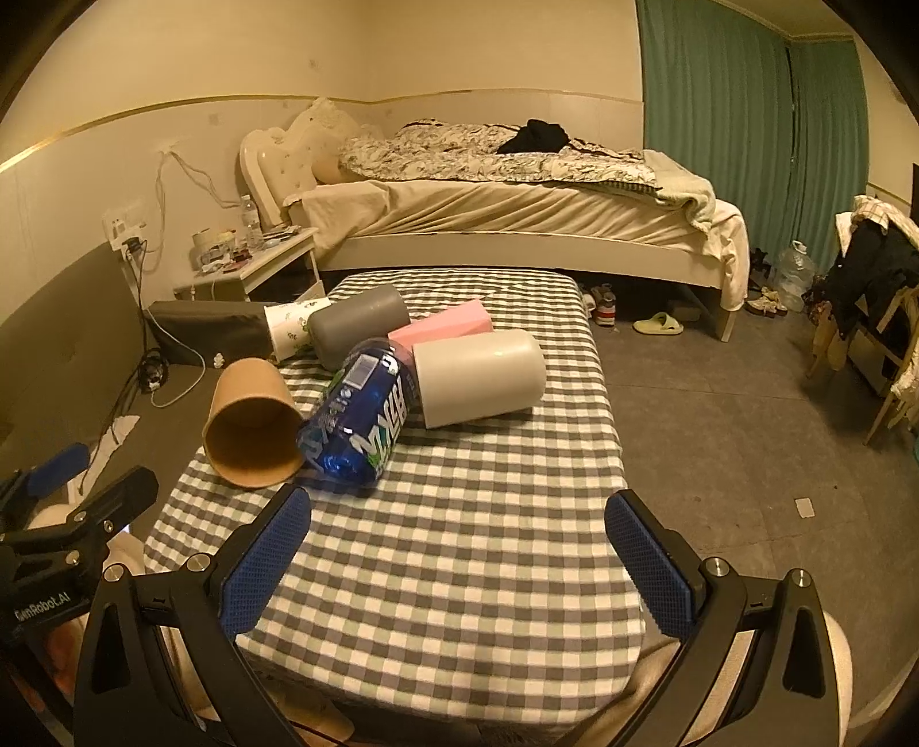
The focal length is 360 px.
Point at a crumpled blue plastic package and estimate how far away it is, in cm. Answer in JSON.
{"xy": [359, 420], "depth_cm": 23.6}
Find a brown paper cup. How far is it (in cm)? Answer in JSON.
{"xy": [253, 428], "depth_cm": 30.2}
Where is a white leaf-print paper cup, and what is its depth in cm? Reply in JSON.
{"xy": [290, 331], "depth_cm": 36.6}
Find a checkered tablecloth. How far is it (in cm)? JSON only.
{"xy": [448, 575], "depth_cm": 20.0}
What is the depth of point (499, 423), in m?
0.301
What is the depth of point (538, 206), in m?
1.133
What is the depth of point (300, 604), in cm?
18.1
